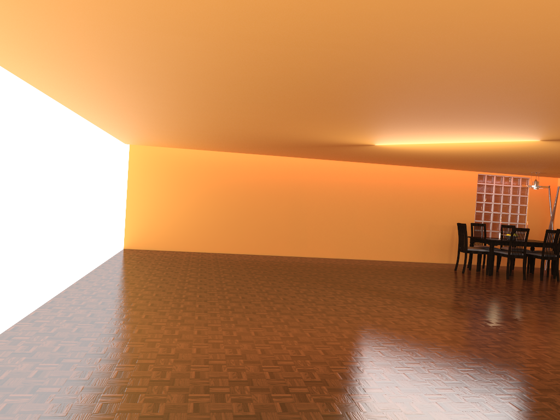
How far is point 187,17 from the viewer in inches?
76.1

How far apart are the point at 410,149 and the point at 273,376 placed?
12.9 ft

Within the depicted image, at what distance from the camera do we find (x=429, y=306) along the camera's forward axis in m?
5.01

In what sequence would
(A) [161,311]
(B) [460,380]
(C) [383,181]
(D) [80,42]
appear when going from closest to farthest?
1. (D) [80,42]
2. (B) [460,380]
3. (A) [161,311]
4. (C) [383,181]

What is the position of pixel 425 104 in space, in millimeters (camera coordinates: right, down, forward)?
(985, -714, 3290)

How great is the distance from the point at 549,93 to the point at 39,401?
3125mm

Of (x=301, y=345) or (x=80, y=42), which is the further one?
(x=301, y=345)

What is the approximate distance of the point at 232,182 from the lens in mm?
8385

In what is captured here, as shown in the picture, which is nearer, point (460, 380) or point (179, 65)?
point (179, 65)

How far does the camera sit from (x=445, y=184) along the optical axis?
900 cm

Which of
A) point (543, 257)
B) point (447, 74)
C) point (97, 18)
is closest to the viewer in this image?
point (97, 18)

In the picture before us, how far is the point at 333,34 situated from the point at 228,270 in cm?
487

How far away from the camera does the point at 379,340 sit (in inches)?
143

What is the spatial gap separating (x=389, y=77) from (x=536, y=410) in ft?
6.30

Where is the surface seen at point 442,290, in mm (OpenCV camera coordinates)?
(2025, 1004, 6036)

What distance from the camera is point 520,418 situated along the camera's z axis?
7.92 ft

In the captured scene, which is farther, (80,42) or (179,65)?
(179,65)

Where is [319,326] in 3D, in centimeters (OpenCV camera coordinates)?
(32, 95, 393)

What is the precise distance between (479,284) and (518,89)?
458 cm

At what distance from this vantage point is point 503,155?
593 centimetres

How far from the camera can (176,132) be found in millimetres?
5742

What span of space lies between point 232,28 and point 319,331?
250 cm

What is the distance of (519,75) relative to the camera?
8.02 feet
